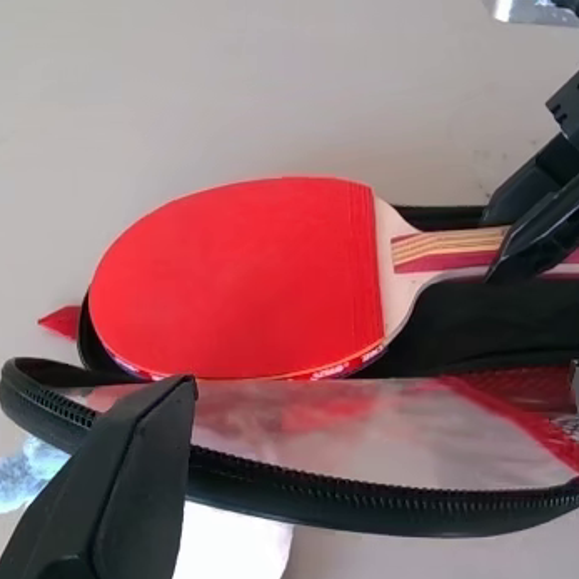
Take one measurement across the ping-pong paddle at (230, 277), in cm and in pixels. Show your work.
Real size ≈ 19.3 cm
Edge pixels: (94, 277), (463, 277)
Apparent size = 463 − 94 = 369 px
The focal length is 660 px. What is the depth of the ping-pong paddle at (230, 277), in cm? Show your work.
Depth = focal length × real size / apparent size = 660 × 19.3 / 369 = 34.5 cm
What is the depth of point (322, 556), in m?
0.261
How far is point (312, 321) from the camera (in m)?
0.318
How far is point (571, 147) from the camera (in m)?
0.301
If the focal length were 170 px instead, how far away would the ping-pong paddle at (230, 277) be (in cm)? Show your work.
Depth = focal length × real size / apparent size = 170 × 19.3 / 369 = 8.9 cm
